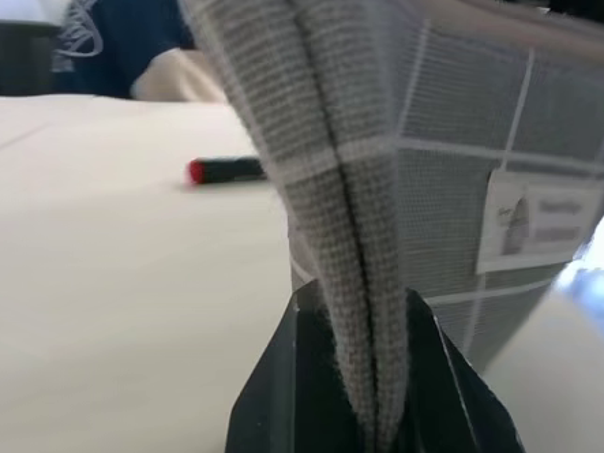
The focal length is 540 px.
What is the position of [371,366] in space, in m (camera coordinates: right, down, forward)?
(0.008, 0.016, 0.062)

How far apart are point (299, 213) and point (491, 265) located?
0.290 ft

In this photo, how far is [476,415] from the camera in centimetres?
5.9

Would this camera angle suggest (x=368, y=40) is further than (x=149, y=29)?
No

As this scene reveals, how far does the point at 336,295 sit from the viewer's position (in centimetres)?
6.2

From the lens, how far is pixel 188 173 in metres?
0.399

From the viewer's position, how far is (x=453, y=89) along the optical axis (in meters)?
0.110

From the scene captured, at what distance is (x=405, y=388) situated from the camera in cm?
6.1

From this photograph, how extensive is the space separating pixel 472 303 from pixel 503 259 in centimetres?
1.4

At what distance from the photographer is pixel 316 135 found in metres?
0.061

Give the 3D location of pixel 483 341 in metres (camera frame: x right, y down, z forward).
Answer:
(0.052, 0.033, 0.151)

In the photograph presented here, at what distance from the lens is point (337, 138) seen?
0.060 meters

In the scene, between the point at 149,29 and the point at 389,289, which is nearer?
the point at 389,289

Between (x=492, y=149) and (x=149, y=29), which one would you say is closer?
(x=492, y=149)

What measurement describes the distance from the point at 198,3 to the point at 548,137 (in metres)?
0.098

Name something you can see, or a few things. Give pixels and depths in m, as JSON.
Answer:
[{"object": "small white label", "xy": [537, 214], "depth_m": 0.138}, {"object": "red marker", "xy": [225, 172], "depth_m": 0.405}]

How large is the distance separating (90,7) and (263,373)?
0.968 meters

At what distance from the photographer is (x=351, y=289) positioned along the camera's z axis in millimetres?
62
